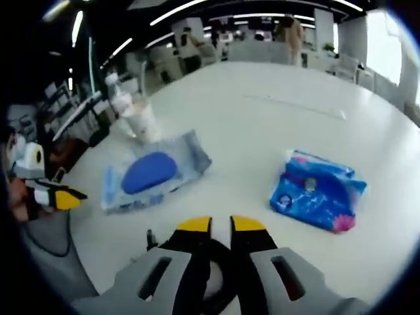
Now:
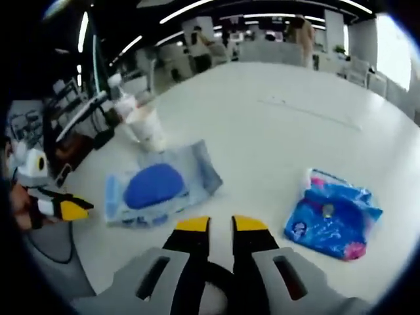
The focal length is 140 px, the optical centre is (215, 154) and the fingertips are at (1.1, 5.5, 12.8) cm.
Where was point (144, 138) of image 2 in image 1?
[140, 131]
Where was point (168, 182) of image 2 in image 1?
[163, 167]
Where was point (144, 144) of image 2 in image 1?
[140, 137]
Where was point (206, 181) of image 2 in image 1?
[197, 163]
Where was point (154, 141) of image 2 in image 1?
[149, 134]
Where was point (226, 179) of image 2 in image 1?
[215, 159]
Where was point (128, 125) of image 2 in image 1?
[125, 118]
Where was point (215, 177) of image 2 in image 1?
[205, 159]
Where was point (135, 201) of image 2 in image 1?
[132, 187]
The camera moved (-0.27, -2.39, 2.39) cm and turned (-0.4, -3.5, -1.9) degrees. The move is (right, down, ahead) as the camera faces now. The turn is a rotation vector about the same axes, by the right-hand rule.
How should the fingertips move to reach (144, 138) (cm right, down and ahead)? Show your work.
In image 1: (140, 131)
Lens distortion: too large to triangulate
Depth: about 24.1 cm
Right of the camera: about -13.5 cm
Down from the camera: about -2.9 cm
Offset = (right, down, depth) - fingertips = (-13.5, -2.9, 24.1) - (1.1, 5.5, 12.8) = (-14.6, -8.4, 11.3) cm
If I closed now, would that point be between the fingertips? no
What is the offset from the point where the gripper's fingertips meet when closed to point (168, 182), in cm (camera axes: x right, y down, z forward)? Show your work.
In image 1: (163, 167)
Lens distortion: small
Corrected for the turn = (163, 167) rotated by (0.4, 3.5, 1.9) degrees = (172, 164)
Disparity in y = 164 - 182 = -18 px
Pixels from centre = 164 - 154 = 10 px
Depth = (focal length * move down - pixels from centre * move ahead) / disparity = (140 * (-2.39) - 10 * 2.39) / (-18) = (-334.6 - 23.9) / (-18) = -358.5 / (-18) = 19.9 cm
Right of the camera: about -7.0 cm
Down from the camera: about 4.2 cm
Offset = (right, down, depth) - fingertips = (-7.0, 4.2, 19.9) - (1.1, 5.5, 12.8) = (-8.1, -1.3, 7.1) cm
If I closed now, would that point be between the fingertips? no
